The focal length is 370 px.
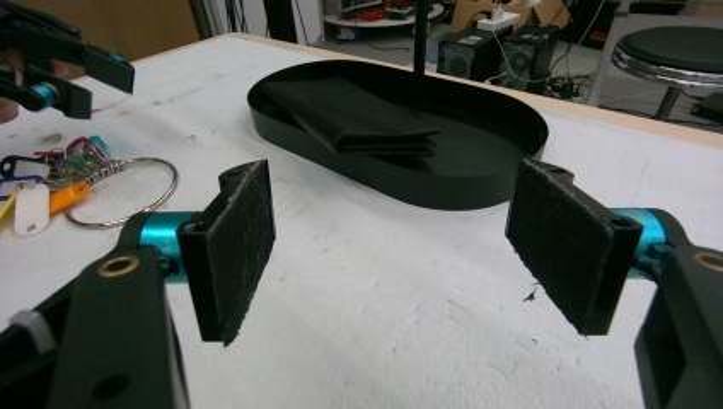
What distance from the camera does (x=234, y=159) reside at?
33.6 cm

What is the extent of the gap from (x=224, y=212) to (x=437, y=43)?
108.14 inches

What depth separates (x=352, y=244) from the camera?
244mm

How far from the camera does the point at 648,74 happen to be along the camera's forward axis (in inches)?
32.26

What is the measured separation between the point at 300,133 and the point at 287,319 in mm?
165

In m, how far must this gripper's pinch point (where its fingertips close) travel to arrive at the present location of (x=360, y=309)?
0.107

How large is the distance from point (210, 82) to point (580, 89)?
1.874 m

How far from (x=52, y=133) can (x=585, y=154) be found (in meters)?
0.533

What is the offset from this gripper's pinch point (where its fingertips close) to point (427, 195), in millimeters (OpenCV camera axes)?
(37, -13, 148)

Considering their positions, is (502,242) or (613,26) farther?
(613,26)

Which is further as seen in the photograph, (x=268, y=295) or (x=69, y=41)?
(x=69, y=41)

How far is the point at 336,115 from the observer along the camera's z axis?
0.306 m

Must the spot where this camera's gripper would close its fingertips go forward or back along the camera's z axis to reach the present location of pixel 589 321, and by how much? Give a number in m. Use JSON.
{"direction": "back", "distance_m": 0.034}

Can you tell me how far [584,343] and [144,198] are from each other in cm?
31.5

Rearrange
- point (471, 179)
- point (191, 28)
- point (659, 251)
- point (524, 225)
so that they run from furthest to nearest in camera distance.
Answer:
point (191, 28)
point (471, 179)
point (524, 225)
point (659, 251)

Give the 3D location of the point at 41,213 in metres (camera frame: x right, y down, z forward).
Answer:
(-0.241, 0.008, 0.277)

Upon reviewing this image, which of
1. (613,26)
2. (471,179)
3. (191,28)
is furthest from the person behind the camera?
(191,28)

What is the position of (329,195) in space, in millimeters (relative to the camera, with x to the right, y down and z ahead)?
(-24, -7, 286)

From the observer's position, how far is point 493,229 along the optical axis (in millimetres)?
248

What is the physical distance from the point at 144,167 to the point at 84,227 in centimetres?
7.8

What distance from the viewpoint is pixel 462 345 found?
0.185 metres

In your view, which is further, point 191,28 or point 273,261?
point 191,28

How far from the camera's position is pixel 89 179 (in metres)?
0.314

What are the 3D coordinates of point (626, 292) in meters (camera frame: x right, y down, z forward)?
(0.147, 0.049, 0.204)

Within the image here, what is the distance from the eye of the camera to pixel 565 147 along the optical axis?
1.052 ft

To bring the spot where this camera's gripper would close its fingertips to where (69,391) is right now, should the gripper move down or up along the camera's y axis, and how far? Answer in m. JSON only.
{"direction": "down", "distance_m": 0.016}

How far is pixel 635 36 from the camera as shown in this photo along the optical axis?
900 mm
